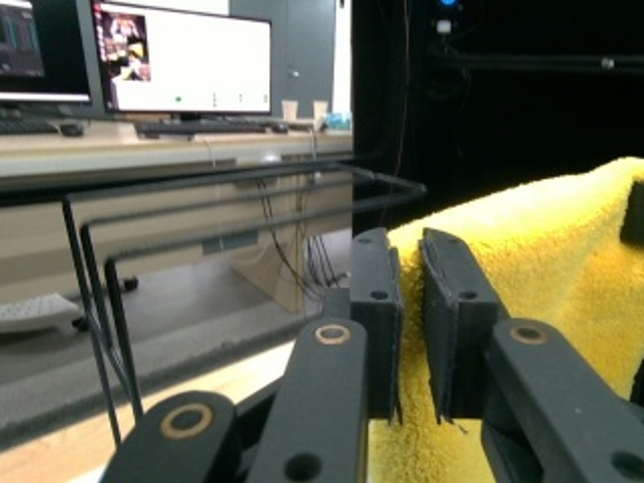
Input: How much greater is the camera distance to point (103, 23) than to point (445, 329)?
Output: Point (103, 23) is farther by 1.42 metres.
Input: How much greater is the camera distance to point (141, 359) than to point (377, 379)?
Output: Point (141, 359) is farther by 1.50 metres.
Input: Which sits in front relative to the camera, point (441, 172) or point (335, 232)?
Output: That's point (441, 172).
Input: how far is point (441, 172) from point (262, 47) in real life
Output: 0.87 metres or so.
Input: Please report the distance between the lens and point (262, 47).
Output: Estimated at 1.76 metres.
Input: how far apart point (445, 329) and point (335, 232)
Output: Roughly 1.93 metres.
